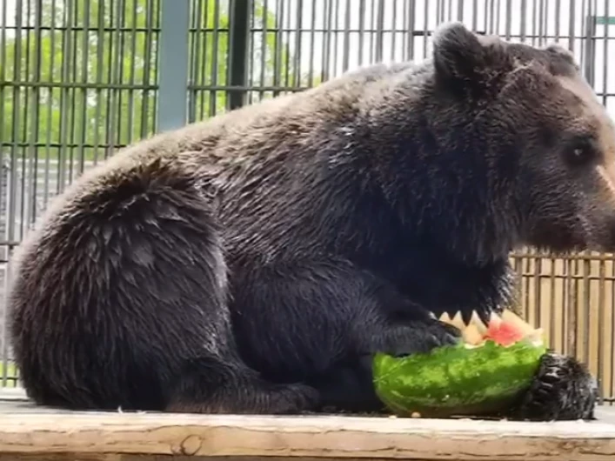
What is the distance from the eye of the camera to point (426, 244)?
210 cm

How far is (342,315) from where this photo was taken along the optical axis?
6.44ft

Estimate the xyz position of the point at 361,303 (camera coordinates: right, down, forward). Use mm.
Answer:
(101, 136, 1963)

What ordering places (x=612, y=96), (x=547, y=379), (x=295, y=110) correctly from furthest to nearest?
1. (x=612, y=96)
2. (x=295, y=110)
3. (x=547, y=379)

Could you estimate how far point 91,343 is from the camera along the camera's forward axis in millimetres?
2011

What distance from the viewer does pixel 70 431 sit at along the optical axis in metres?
1.38

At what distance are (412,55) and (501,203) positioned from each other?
2.19m

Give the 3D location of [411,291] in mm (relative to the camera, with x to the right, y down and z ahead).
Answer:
(207, 122, 2084)

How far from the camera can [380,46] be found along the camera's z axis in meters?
4.19

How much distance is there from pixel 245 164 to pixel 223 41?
228 centimetres

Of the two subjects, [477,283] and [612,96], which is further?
[612,96]

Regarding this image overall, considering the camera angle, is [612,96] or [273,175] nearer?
[273,175]

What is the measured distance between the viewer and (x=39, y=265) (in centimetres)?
211

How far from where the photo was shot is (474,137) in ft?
6.77

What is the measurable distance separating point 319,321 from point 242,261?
19 centimetres

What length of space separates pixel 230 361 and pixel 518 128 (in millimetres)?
718

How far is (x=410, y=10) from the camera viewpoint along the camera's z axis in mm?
4187

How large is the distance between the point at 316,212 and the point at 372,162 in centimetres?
16

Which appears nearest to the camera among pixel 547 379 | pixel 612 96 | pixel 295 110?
pixel 547 379

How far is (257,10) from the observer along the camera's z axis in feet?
14.1

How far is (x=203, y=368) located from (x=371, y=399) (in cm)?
33

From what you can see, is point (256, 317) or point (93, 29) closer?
point (256, 317)

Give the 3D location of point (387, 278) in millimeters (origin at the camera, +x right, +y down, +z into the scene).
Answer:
(156, 94, 2045)
